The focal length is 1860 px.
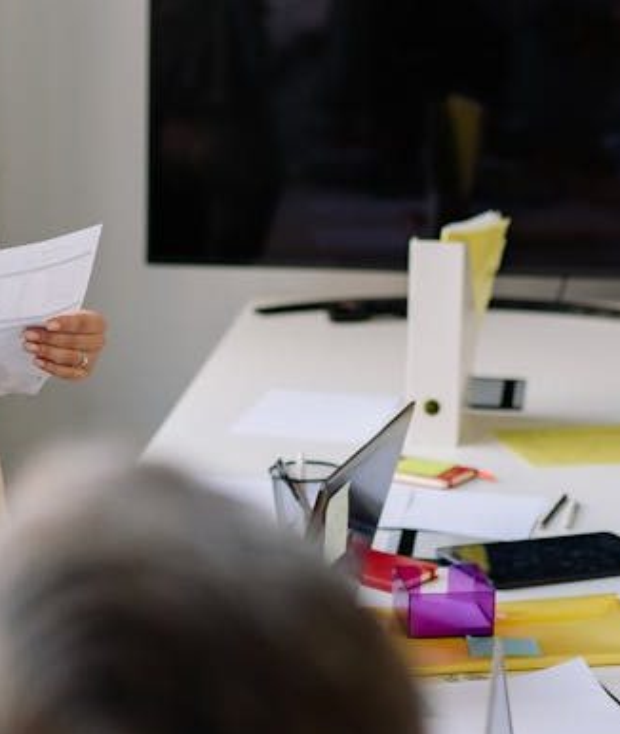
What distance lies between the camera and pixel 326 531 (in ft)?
6.15

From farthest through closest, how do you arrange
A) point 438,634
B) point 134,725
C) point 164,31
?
1. point 164,31
2. point 438,634
3. point 134,725

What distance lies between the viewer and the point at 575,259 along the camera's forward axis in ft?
12.3

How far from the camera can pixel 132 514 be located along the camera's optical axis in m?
0.58

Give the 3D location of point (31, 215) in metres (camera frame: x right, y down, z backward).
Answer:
(-0.62, -0.34, -4.12)

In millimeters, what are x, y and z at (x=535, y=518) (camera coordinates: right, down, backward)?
(288, 193, -2392)

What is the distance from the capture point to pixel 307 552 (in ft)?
1.95

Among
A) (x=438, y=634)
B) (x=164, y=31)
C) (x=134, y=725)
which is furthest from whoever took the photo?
(x=164, y=31)

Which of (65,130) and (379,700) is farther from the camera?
(65,130)

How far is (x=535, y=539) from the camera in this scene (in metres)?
2.31

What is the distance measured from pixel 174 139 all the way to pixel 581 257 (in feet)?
2.80

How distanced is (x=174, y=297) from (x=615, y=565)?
2.07 metres

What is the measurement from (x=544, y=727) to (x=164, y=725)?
126 centimetres

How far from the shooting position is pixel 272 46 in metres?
3.68

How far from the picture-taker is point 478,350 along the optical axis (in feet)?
11.2

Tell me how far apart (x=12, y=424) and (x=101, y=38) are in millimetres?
914

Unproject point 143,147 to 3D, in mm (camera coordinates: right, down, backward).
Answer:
(-368, -486, -4090)

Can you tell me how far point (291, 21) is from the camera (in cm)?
367

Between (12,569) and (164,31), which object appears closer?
(12,569)

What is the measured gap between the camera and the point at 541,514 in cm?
241

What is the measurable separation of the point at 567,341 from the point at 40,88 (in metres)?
1.34

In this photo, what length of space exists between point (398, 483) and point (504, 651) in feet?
1.99

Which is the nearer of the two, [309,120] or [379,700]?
[379,700]
